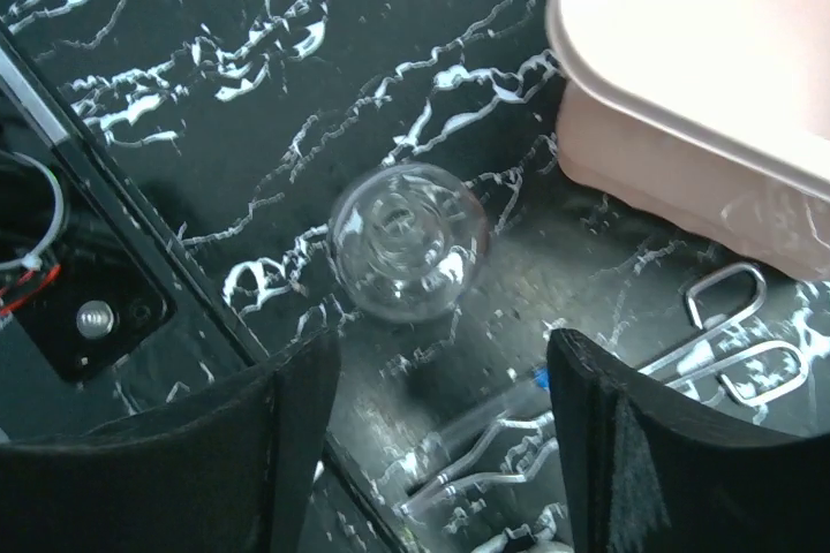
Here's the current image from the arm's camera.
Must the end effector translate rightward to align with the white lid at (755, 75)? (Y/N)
Y.
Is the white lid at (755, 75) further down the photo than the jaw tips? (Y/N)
N.
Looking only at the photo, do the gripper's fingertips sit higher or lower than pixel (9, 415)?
Higher.
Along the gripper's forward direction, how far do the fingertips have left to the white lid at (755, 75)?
Approx. 20.0 centimeters.
